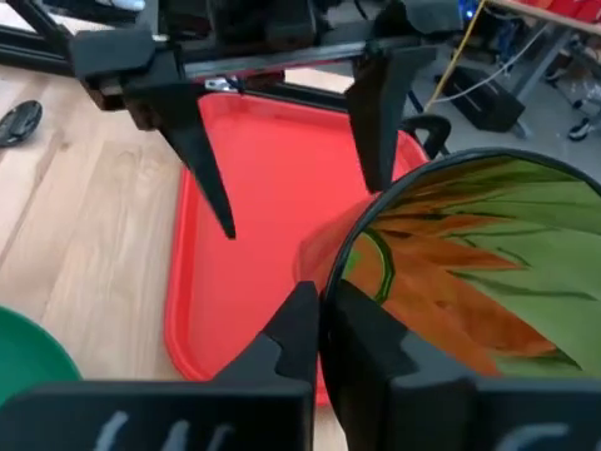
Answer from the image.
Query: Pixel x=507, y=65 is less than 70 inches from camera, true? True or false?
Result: False
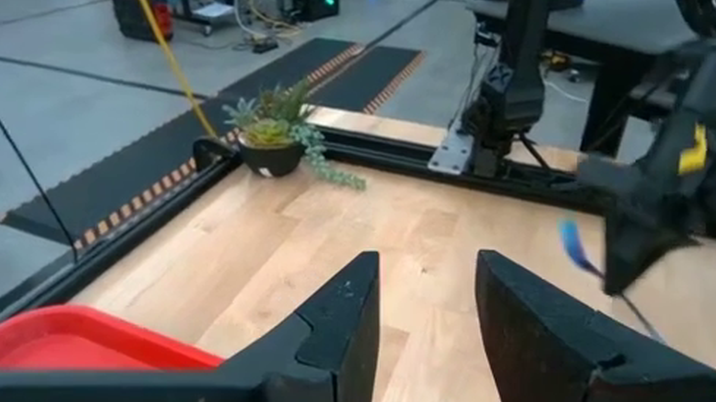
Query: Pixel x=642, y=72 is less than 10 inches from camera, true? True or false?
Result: False
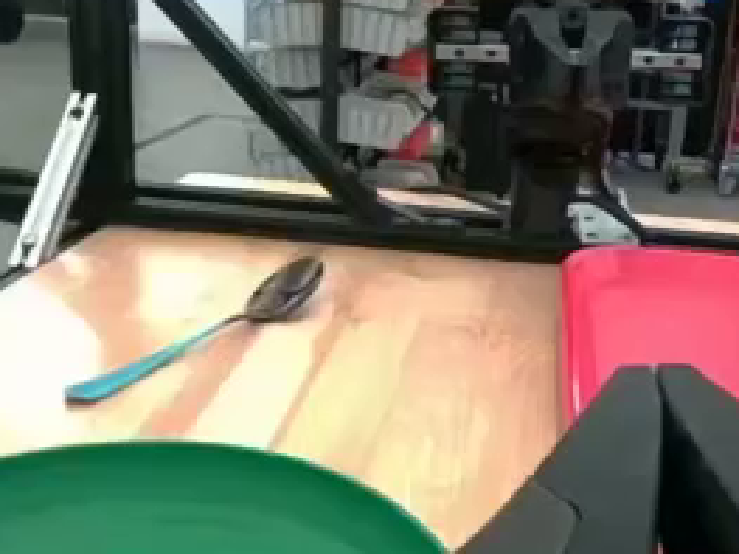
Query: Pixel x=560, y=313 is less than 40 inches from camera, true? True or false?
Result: True
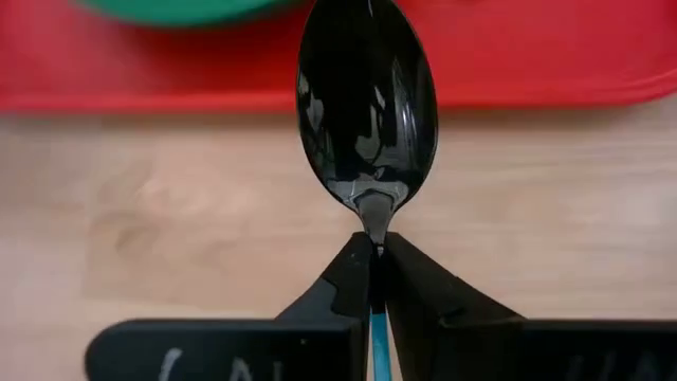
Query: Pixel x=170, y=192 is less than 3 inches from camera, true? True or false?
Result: False
